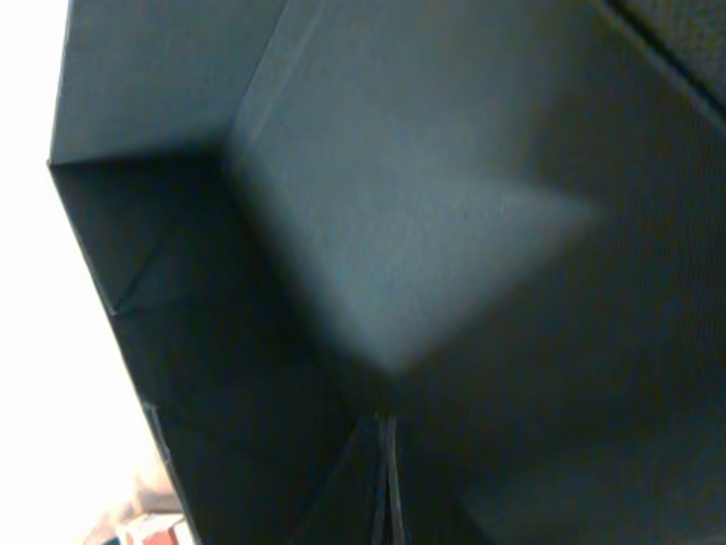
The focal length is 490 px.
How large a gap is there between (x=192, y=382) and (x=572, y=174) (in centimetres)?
15.4

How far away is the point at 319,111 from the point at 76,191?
11.0 cm

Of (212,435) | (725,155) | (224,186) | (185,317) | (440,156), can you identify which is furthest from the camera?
(224,186)

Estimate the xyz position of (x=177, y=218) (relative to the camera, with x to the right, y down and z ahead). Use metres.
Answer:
(-0.084, -0.025, 0.227)

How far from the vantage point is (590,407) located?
137mm

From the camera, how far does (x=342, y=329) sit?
8.25 inches

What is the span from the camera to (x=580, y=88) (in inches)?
4.83

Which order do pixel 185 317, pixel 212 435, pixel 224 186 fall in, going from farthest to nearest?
1. pixel 224 186
2. pixel 185 317
3. pixel 212 435

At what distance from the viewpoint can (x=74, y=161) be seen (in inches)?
8.54

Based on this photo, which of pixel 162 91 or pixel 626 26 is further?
pixel 162 91

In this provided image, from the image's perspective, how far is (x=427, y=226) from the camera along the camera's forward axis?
16.7 cm

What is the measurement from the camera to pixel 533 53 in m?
0.130

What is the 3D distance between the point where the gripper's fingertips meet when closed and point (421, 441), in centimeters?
10.0

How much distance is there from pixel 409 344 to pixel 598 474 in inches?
2.94

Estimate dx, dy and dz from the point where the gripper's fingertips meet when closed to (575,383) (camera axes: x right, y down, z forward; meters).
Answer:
(0.058, -0.002, 0.044)

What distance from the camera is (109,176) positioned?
22.2 cm

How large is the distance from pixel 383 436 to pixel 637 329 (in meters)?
0.080

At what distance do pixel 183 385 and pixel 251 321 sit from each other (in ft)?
0.132

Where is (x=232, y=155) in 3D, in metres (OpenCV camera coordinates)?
(-0.065, -0.059, 0.247)

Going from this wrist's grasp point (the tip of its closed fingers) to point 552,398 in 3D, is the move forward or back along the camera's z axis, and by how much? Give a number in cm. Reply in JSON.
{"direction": "forward", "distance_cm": 5.0}

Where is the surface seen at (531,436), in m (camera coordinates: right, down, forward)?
(0.053, 0.052, 0.152)

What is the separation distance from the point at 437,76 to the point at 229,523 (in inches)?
6.48

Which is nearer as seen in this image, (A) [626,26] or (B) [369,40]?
(A) [626,26]

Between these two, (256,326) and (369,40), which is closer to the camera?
(369,40)

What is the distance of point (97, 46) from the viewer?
0.174 m

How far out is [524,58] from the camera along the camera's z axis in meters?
0.132

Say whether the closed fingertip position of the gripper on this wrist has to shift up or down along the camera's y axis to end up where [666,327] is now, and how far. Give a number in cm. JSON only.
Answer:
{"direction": "up", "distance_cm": 2.1}
